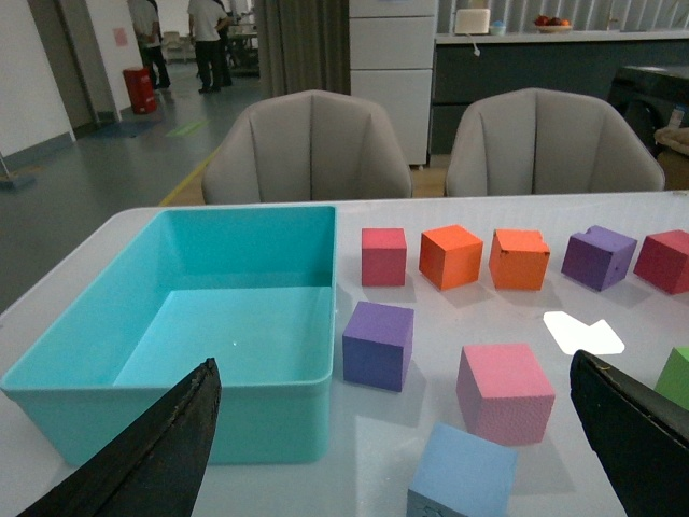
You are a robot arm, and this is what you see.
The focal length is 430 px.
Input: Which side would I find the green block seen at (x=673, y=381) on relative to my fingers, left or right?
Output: right
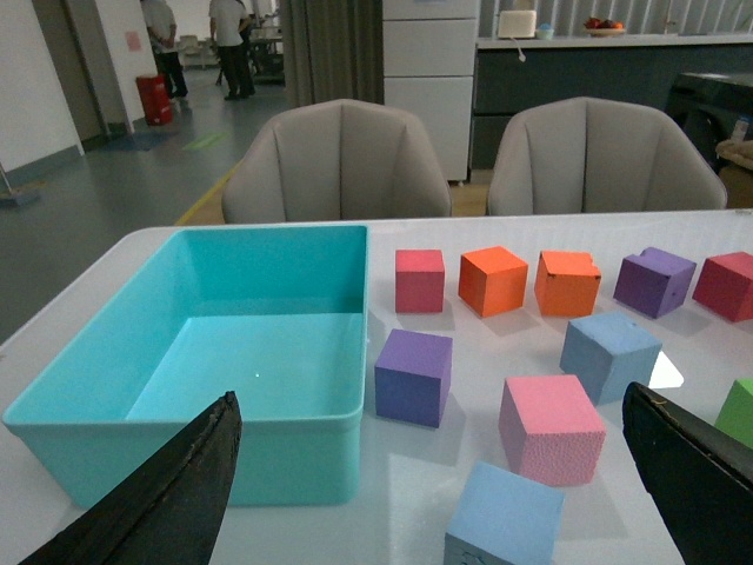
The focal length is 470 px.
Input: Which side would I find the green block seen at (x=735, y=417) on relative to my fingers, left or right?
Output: right
